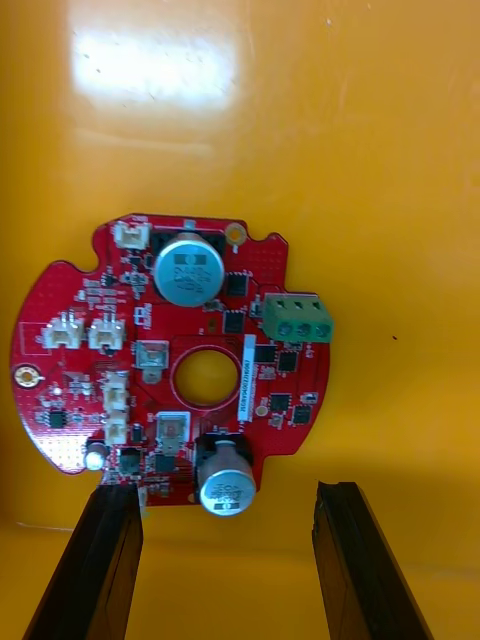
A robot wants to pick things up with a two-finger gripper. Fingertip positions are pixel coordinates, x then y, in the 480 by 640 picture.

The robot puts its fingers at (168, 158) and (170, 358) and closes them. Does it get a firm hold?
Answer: Yes

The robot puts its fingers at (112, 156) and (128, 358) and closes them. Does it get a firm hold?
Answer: No

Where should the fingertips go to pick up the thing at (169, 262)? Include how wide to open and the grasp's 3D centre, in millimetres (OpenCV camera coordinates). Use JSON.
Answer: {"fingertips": [[115, 277], [261, 252]], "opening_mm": 38, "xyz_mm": [-10, -12, 101]}

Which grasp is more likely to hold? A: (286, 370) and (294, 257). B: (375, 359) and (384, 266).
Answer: A

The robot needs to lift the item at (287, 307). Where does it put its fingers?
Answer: [[287, 367], [295, 259]]

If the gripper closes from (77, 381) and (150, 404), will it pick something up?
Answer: No

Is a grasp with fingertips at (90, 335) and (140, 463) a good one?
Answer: No

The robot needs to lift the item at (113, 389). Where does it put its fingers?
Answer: [[65, 406], [168, 403]]

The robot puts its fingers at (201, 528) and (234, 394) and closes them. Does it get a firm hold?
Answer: Yes

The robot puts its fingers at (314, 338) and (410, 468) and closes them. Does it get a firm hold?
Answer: No

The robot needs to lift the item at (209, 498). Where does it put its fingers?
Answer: [[158, 477], [286, 452]]

